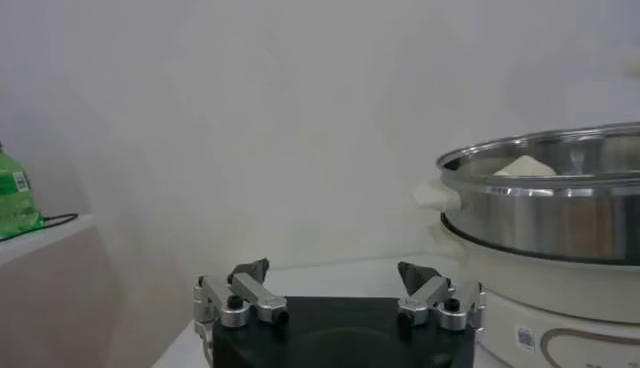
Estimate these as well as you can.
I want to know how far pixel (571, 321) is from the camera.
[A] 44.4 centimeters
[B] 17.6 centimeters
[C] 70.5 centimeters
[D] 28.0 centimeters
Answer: D
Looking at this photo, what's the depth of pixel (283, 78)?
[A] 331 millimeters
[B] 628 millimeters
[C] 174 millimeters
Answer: B
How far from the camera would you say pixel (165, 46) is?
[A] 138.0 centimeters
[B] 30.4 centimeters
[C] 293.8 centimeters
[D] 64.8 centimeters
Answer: D
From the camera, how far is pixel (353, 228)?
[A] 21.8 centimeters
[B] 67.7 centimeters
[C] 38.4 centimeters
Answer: B
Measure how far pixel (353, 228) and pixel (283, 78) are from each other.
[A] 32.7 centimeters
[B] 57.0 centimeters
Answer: A
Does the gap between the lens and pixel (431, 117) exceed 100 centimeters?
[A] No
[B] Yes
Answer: A
